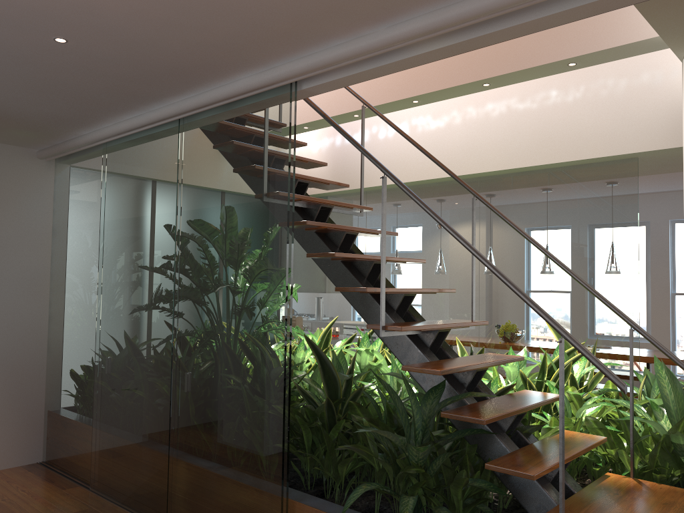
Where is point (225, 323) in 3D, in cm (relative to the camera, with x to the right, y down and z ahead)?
(-59, 34, 298)

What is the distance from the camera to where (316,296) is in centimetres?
601

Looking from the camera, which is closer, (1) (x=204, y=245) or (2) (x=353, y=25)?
(2) (x=353, y=25)

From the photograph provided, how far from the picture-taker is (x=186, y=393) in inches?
125

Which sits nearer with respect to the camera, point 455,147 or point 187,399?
point 187,399

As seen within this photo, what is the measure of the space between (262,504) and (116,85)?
2161 millimetres

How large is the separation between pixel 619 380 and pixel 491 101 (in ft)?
10.4

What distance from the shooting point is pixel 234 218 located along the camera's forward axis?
9.73 ft

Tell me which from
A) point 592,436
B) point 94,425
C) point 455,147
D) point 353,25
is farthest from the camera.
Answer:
point 455,147

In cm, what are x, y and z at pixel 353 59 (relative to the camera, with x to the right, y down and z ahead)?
(5, -81, 243)

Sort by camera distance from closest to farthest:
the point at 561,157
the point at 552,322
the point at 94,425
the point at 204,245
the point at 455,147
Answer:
the point at 552,322
the point at 204,245
the point at 94,425
the point at 561,157
the point at 455,147

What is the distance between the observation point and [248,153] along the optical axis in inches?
115

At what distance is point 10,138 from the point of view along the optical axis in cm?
414

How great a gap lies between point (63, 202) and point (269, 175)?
7.81 feet

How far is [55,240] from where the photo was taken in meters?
4.49

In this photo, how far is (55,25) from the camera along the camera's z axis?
7.53 ft

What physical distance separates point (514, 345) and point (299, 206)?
2203 mm

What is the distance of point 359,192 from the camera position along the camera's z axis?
18.7 feet

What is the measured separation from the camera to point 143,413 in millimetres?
3451

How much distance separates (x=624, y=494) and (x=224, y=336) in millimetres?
1908

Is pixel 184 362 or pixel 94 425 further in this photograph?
pixel 94 425

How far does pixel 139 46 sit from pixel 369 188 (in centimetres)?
319

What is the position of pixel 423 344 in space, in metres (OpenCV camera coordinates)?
(0.39, 0.42, 2.85)
